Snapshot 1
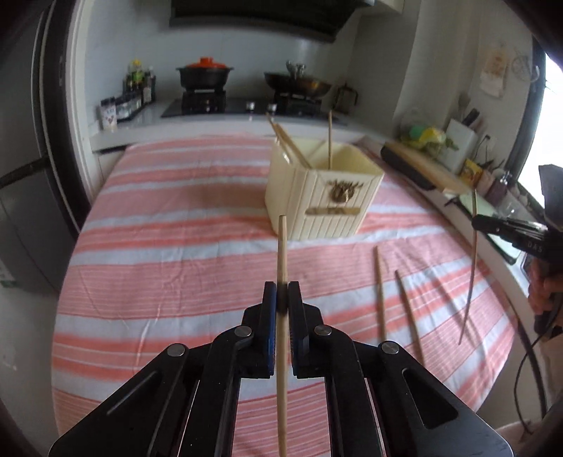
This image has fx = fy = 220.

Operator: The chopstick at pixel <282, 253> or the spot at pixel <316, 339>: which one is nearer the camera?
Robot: spot at pixel <316, 339>
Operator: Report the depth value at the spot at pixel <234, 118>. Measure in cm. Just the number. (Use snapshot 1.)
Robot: 63.4
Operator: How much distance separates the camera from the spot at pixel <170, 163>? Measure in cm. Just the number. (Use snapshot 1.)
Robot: 46.4
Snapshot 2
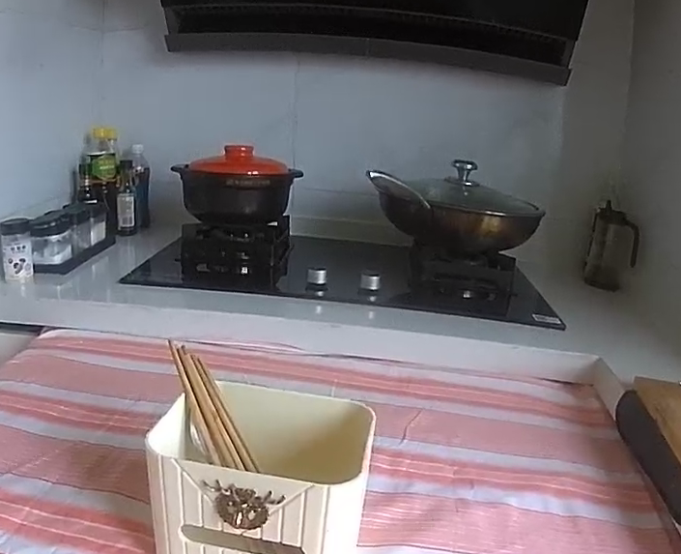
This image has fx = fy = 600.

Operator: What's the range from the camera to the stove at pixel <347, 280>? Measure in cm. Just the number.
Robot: 106.4
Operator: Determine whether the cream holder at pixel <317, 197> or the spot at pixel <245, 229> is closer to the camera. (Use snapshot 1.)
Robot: cream holder at pixel <317, 197>
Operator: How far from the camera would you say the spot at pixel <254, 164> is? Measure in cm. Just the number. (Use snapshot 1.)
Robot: 51.3
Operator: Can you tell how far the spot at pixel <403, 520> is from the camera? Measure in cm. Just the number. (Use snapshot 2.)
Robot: 52.2
